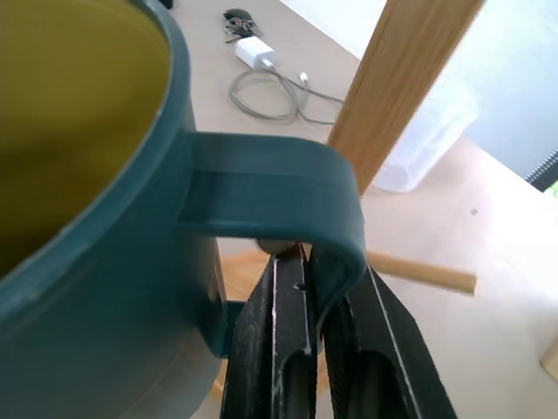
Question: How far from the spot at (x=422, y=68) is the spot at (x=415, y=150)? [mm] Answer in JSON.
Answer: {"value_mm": 273}

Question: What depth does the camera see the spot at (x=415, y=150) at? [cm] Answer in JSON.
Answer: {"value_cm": 34.6}

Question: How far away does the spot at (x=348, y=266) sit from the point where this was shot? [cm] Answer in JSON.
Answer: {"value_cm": 6.0}

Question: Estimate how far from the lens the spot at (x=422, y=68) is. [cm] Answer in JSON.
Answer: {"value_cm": 9.4}

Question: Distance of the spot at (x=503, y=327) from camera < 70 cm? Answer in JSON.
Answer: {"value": true}

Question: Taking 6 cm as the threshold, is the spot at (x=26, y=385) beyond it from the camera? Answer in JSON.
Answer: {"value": false}

